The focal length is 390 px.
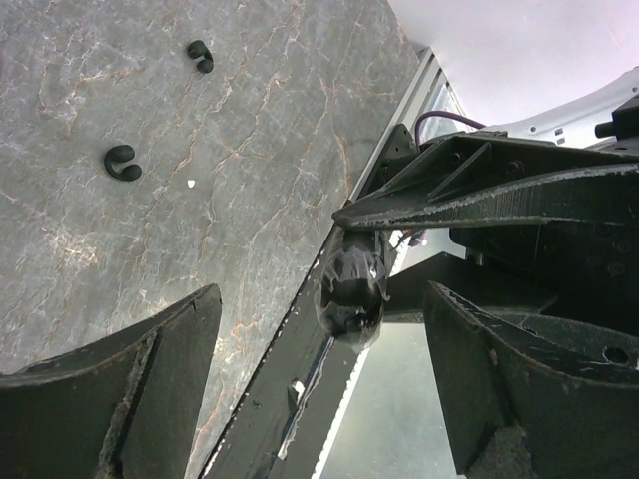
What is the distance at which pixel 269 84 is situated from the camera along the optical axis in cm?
40.4

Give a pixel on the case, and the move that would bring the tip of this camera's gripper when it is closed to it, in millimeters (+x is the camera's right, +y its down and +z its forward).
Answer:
[350, 289], offset (10, -2, -16)

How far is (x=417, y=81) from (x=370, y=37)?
122 mm

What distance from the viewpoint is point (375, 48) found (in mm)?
555

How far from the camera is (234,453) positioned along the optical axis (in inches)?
12.95

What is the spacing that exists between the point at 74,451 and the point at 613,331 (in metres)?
0.177

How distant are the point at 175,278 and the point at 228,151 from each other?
127mm

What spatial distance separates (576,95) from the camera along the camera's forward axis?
25.16 inches

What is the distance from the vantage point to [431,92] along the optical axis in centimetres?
66.3

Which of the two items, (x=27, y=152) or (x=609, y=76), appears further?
(x=609, y=76)

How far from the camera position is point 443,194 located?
6.54 inches

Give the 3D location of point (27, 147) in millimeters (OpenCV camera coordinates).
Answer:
(-192, -61, 250)

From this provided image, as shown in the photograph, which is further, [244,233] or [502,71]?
[502,71]

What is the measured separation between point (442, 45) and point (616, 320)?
2.074 ft

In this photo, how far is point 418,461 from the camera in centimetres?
51.9

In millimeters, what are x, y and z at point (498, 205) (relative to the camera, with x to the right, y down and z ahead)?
(66, -14, 149)

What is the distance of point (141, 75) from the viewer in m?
0.308

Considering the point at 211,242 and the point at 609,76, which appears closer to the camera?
the point at 211,242
